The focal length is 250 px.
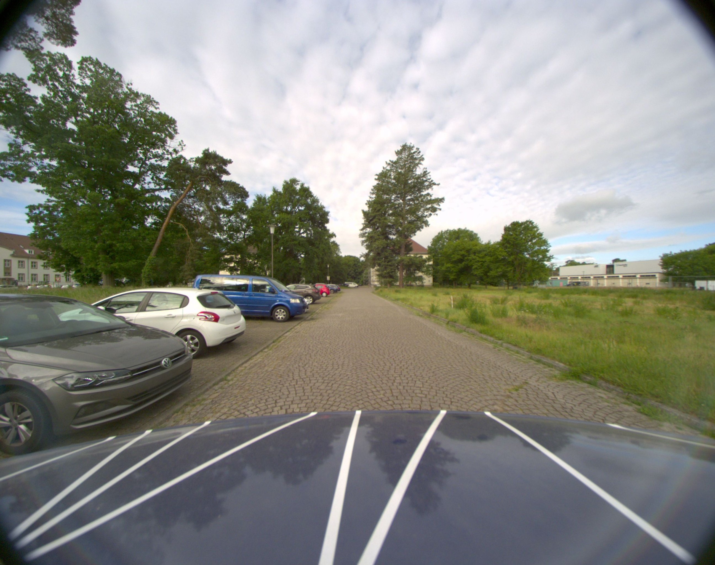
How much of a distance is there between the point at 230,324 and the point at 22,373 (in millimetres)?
3542

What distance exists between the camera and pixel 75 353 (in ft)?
9.66

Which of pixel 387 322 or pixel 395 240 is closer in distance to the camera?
pixel 387 322

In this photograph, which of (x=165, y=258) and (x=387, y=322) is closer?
(x=387, y=322)

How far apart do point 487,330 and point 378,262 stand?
142 ft

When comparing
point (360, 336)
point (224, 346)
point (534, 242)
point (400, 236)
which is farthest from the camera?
point (400, 236)

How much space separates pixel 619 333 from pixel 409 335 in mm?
6231

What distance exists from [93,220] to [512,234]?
55657 mm

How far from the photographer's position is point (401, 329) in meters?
9.42

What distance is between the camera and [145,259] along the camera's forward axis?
32602 millimetres

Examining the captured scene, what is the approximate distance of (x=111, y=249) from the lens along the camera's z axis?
30.0 m

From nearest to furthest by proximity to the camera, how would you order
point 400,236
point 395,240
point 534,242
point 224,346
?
point 224,346 < point 534,242 < point 400,236 < point 395,240

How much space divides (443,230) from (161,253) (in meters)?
68.8

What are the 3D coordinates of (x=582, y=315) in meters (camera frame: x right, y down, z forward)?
(9.22, 1.26, 10.37)

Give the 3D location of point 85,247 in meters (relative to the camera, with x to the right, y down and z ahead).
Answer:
(-33.49, -4.66, 30.80)

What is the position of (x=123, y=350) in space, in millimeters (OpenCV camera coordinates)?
(-3017, 835, 3223)

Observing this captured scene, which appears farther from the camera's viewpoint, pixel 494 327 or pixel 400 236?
pixel 400 236

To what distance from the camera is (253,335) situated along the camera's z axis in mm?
8571

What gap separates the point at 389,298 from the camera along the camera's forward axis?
90.2ft

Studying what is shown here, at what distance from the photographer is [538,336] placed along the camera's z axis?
7.43 m

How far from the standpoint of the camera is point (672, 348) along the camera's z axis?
21.4 feet

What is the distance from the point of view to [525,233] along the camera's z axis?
127ft

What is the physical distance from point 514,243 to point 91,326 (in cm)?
4530
